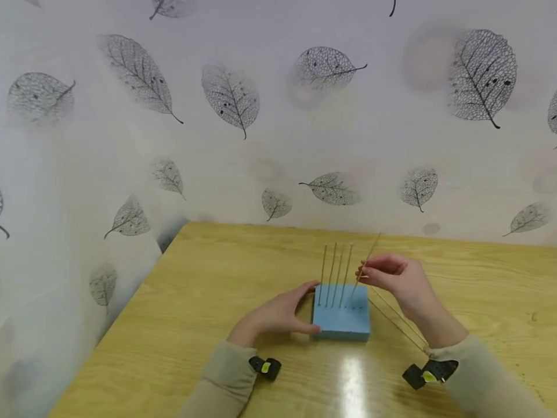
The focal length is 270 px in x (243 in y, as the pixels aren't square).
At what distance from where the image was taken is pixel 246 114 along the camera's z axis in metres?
0.536

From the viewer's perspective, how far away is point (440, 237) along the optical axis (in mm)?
642

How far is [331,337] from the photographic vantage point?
0.491m

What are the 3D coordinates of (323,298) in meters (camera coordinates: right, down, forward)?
(0.084, 0.185, 0.506)

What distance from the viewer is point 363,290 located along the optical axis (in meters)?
0.497

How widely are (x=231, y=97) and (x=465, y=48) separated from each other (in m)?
0.388

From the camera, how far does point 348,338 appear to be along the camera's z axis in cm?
48.5

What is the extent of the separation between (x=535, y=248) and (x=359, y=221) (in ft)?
1.358

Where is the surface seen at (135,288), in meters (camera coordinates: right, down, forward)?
(-0.300, 0.188, 0.626)

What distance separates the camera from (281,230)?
721mm

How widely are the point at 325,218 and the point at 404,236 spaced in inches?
8.12

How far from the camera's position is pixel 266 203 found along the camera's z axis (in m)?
0.690

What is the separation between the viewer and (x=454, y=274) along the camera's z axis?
55.7 centimetres

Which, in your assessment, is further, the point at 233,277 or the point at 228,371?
the point at 233,277

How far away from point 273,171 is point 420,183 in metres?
0.321

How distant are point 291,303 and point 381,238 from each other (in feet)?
1.035

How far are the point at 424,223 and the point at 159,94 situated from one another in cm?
64.6

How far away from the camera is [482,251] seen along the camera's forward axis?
593 mm

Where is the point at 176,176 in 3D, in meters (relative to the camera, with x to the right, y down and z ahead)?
(-0.244, -0.086, 0.696)

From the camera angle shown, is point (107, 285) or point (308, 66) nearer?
point (308, 66)

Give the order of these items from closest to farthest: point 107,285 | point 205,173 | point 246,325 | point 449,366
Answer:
1. point 449,366
2. point 246,325
3. point 107,285
4. point 205,173

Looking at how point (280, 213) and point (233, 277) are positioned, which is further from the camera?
point (280, 213)

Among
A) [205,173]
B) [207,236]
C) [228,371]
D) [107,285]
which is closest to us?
[228,371]
